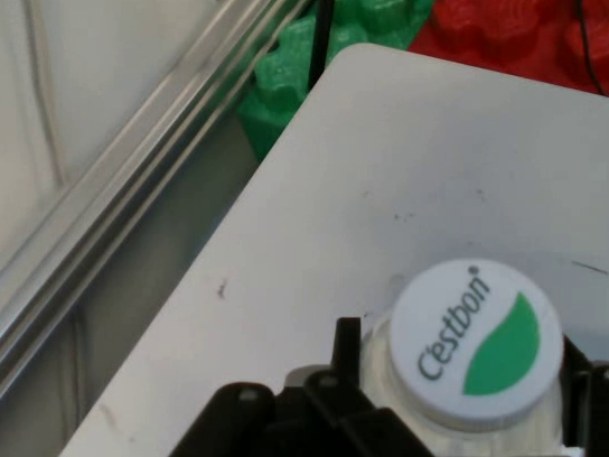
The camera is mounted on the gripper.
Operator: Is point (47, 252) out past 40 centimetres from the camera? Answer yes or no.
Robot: yes
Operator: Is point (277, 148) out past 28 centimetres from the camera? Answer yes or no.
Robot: yes
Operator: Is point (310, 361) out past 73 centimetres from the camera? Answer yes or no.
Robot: no
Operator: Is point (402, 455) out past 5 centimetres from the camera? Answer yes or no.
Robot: yes
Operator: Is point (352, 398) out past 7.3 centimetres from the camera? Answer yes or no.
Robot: yes
